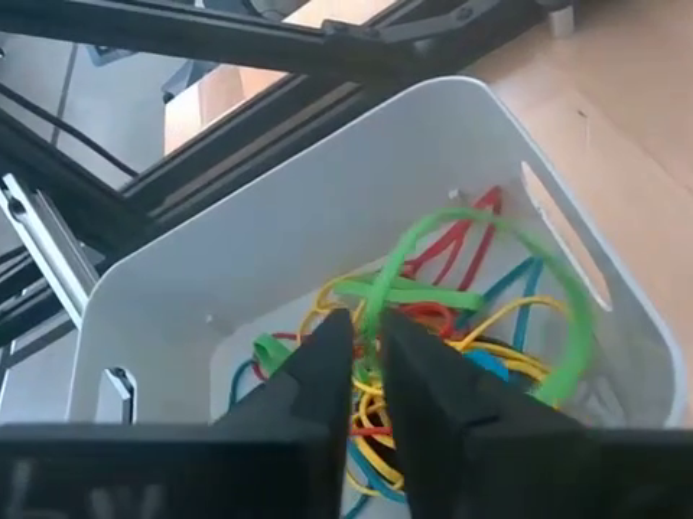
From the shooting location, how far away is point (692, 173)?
197 millimetres

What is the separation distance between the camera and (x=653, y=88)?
22.4 cm

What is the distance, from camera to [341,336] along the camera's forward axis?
0.089m

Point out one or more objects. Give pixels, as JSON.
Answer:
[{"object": "green band", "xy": [540, 312]}]

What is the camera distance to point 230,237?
211 mm

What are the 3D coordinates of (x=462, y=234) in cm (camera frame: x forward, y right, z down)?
(22.7, 5.5, -1.2)

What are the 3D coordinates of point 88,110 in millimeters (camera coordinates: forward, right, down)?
(2448, -1380, -801)

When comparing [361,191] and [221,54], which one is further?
[221,54]

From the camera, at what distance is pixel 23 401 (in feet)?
5.732

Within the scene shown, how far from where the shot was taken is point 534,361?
167mm

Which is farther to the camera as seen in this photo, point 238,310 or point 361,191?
point 238,310

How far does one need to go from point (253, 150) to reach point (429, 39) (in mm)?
133

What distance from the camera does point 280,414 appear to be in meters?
0.061

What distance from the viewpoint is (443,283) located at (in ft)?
0.724

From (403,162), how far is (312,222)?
0.049 metres

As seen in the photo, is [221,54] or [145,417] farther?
[221,54]

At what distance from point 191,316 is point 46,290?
0.194 meters

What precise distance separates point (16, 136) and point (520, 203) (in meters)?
0.267
